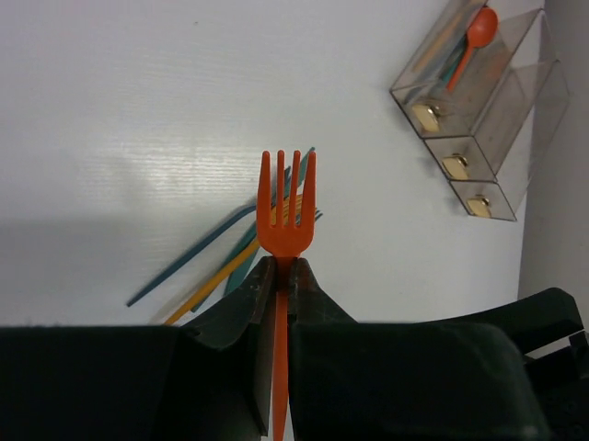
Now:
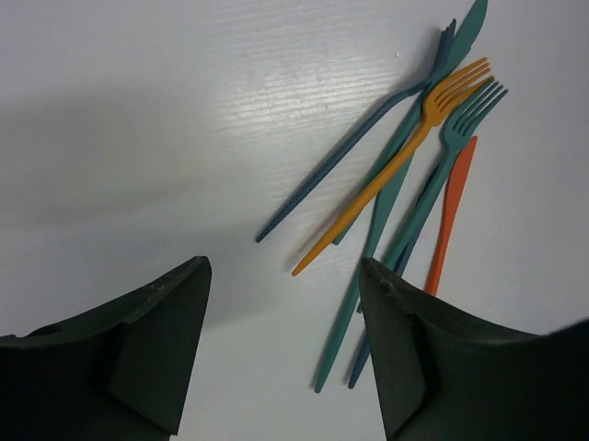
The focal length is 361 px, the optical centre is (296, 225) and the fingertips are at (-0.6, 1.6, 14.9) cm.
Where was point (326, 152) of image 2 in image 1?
[193, 241]
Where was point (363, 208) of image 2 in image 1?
[217, 284]
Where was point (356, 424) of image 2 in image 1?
out of view
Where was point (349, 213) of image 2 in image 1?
[206, 288]
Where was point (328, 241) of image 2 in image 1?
[186, 309]
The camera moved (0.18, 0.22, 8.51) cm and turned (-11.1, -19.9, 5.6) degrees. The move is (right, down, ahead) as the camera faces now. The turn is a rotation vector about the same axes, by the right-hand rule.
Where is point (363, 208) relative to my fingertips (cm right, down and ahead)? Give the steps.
Same point in image 1: (217, 284)
Lens distortion: small
Corrected for the turn = (217, 284) rotated by (11.1, 19.9, -5.6) degrees = (347, 214)
Parallax in x = 347 - 363 = -16 px
Pixels from centre = 347 - 296 = 51 px
Depth = (focal length * move right - pixels from centre * move ahead) / parallax = (361 * 0.18 - 51 * 8.51) / (-16) = (64.98 - 434.01) / (-16) = -369.03 / (-16) = 23.1 cm
Right of the camera = (x - centre x) * depth / focal length = (363 - 296) * 23.1 / 361 = 4.3 cm
Down from the camera = (y - centre y) * depth / focal length = (208 - 225) * 23.1 / 361 = -1.1 cm
Offset = (right, down, depth) - fingertips = (4.3, -1.1, 23.1) - (-0.6, 1.6, 14.9) = (4.9, -2.7, 8.2) cm
If I closed now, would that point be between the fingertips? no
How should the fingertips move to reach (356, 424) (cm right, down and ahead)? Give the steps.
Same point in image 1: out of view, so can't triangulate
Estimated depth: about 28.8 cm
Right of the camera: about 4.8 cm
Down from the camera: about 16.1 cm
Offset = (right, down, depth) - fingertips = (4.8, 16.1, 28.8) - (-0.6, 1.6, 14.9) = (5.4, 14.5, 13.9) cm
If I closed now, would that point be between the fingertips? no
